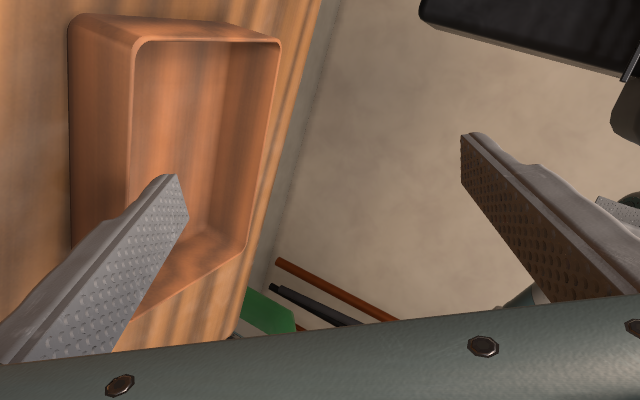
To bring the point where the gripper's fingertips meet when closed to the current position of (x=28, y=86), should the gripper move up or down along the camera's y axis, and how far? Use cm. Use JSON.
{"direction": "up", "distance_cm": 4.7}

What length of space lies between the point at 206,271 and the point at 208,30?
178 mm

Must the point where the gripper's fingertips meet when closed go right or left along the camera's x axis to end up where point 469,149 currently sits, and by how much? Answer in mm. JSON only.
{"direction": "right", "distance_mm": 63}

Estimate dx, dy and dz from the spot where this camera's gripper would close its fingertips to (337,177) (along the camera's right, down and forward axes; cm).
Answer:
(9.4, -11.1, 220.2)

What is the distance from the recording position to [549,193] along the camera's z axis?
0.443 feet

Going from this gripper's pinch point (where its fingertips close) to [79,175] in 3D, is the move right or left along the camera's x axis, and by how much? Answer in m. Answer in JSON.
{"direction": "left", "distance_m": 0.137}

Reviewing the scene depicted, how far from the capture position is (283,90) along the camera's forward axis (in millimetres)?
437

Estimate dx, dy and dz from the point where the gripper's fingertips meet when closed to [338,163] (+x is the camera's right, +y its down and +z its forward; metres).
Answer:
(0.099, -0.184, 2.184)

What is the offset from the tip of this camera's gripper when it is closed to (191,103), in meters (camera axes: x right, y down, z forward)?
(-0.093, -0.060, 0.119)

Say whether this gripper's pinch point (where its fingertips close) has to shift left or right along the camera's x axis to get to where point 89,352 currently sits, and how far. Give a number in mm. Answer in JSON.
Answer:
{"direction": "left", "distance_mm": 64}

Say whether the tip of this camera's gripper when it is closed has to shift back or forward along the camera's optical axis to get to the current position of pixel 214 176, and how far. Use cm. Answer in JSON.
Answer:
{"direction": "forward", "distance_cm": 17.1}

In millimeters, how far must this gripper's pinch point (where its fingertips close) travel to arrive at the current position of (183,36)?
106

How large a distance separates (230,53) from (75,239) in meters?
0.168

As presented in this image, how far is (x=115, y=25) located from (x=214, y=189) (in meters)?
0.181

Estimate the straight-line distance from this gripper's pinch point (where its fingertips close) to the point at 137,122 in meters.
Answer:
0.149

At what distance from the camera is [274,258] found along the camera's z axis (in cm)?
269.7

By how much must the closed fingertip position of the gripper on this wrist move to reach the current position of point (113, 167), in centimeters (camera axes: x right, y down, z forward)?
(-11.0, -0.7, 3.2)

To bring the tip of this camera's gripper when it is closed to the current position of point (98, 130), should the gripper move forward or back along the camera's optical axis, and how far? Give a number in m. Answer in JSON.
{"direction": "forward", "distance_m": 0.029}

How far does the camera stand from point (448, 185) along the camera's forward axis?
2.156 metres

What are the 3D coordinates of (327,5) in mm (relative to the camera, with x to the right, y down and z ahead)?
(36, -923, 2131)
